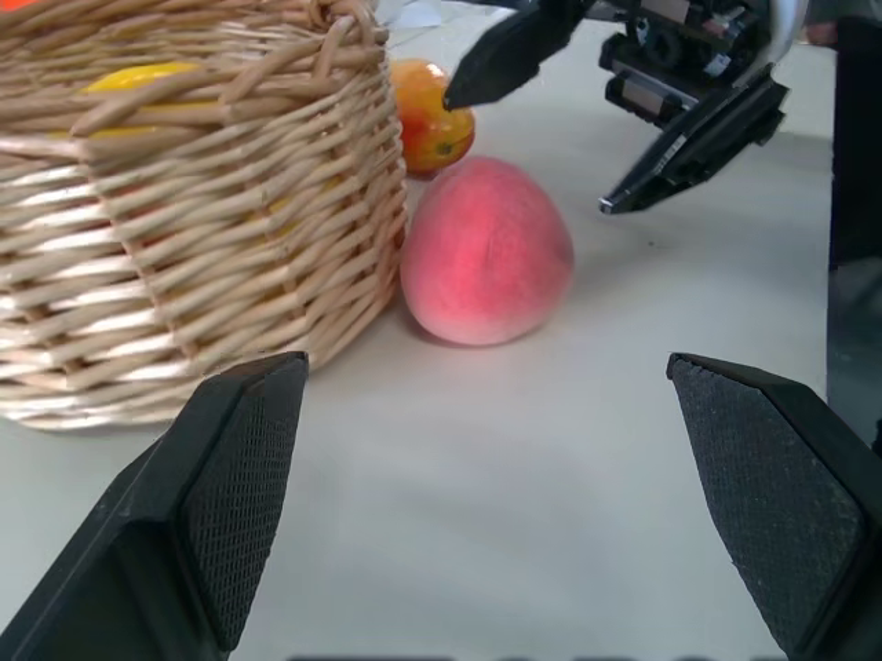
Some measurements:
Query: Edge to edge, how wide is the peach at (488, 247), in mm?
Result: 64 mm.
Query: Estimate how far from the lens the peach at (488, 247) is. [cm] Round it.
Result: 19 cm.
